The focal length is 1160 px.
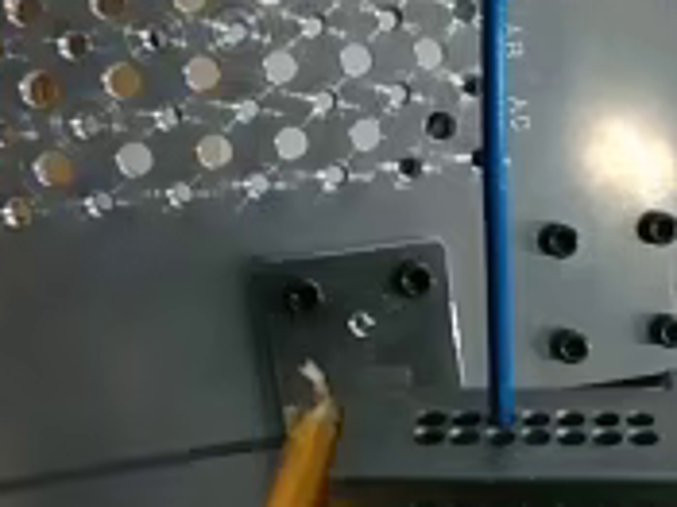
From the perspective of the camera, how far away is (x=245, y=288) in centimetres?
31.9

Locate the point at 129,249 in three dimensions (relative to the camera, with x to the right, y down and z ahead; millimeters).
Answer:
(-54, -1, 317)

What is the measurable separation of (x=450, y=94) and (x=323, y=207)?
0.151ft

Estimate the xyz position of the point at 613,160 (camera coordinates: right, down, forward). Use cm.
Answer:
(7.7, -2.6, 32.0)

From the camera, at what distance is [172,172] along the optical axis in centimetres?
31.5

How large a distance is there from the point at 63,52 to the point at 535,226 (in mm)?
130

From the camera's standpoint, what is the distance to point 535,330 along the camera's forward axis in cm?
32.4

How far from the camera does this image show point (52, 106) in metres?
0.31

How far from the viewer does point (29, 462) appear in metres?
0.32

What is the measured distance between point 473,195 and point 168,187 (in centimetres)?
8.1

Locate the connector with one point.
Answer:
(535, 466)

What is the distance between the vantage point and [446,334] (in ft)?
1.04

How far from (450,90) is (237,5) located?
59 millimetres

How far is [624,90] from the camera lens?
1.044 feet

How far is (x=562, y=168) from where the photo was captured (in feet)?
1.05
